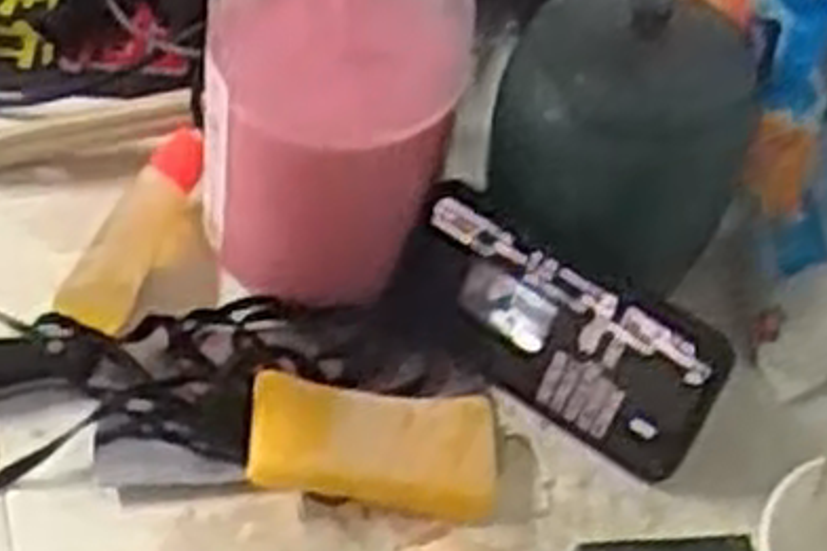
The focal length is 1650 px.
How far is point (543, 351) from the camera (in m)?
0.706
